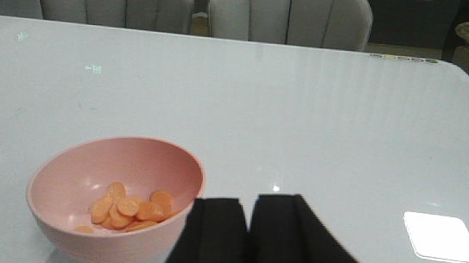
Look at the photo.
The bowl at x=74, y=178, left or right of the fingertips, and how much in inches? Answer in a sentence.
Lining my fingers up with the bowl at x=74, y=178 takes a sideways move of 5.7 inches left.
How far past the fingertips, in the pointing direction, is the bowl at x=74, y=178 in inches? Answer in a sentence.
Counting only the direction the gripper points, the bowl at x=74, y=178 is ahead of the jaw tips by 8.8 inches.
